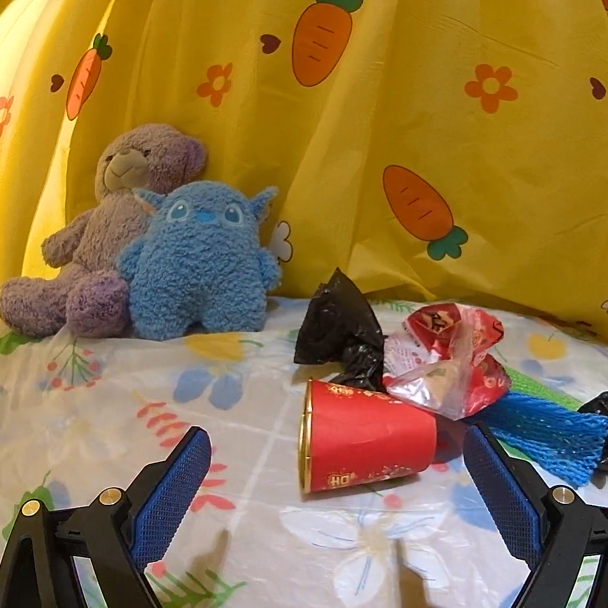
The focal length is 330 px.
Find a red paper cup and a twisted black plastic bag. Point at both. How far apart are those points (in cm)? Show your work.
Red paper cup: pixel (357, 435), depth ≈ 18.4 cm
Twisted black plastic bag: pixel (339, 329), depth ≈ 29.4 cm
Offset across the image ≈ 6.6 cm
Depth offset = 29.4 − 18.4 = 11.0 cm
Straight-line distance = √(offset across the image² + depth offset²) = √(6.6² + 11.0²) = 12.8 cm
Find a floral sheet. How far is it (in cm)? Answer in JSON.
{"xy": [280, 587], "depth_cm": 13.4}
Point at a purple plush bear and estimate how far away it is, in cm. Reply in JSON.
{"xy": [155, 158], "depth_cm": 37.5}
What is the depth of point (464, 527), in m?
0.177
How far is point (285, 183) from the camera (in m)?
0.406
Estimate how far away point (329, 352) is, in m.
0.302
